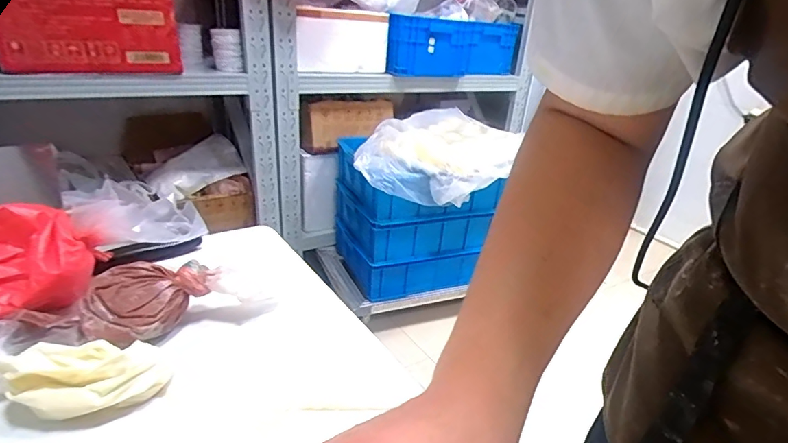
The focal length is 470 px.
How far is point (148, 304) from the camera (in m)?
0.34
